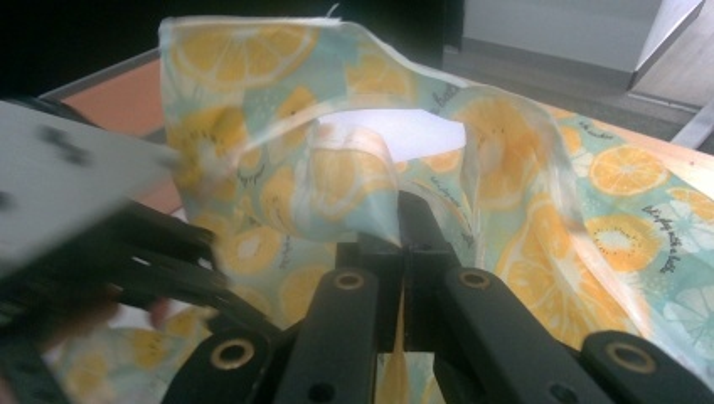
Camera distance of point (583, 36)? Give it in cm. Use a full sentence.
The camera sees point (583, 36) at a depth of 143.1 cm.
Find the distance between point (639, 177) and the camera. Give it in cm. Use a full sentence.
Point (639, 177) has a depth from the camera of 27.2 cm.
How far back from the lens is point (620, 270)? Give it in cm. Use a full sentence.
From the viewpoint of this photo, point (620, 270) is 24.4 cm away.
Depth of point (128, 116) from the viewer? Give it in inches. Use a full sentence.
Measured from the camera, point (128, 116) is 18.1 in away.
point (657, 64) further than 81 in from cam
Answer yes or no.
no
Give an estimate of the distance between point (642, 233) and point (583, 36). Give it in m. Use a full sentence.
The direct distance between point (642, 233) and point (583, 36) works out to 1.526 m.
